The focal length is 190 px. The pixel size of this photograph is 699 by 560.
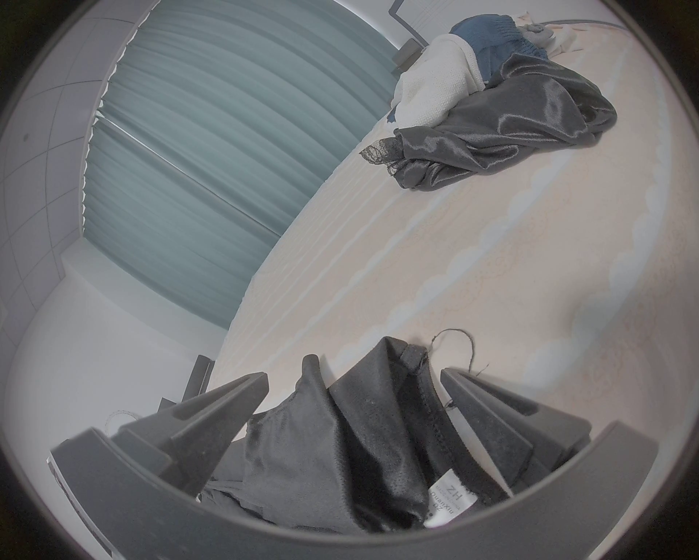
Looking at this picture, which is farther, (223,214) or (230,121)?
(223,214)

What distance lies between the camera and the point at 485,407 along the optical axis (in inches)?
1.96

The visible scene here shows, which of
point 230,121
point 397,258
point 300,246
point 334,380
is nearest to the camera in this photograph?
point 334,380

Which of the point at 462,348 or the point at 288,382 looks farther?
the point at 288,382

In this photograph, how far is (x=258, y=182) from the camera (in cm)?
129.2

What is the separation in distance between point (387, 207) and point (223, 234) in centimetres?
178.0

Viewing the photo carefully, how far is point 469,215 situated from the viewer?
0.413 feet

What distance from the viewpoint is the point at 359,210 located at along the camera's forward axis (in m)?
0.312

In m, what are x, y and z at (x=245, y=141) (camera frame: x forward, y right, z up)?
(1.091, -0.768, 1.021)

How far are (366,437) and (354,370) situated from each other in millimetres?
42

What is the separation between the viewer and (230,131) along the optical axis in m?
1.016

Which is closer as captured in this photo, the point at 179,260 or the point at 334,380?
the point at 334,380

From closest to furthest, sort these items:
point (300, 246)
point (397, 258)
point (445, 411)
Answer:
point (445, 411) → point (397, 258) → point (300, 246)

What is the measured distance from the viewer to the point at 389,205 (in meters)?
0.236

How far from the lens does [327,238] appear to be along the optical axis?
0.365 meters

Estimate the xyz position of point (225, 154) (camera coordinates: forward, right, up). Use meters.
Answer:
(1.119, -0.947, 0.962)

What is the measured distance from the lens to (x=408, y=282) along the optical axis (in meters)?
0.143

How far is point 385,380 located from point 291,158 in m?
1.538

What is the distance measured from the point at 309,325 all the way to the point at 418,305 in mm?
152

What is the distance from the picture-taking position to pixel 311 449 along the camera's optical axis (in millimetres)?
110

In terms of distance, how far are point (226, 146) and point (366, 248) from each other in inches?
63.20

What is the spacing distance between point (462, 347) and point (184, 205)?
6.849ft

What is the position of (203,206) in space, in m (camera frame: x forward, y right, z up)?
(1.336, -1.278, 0.644)
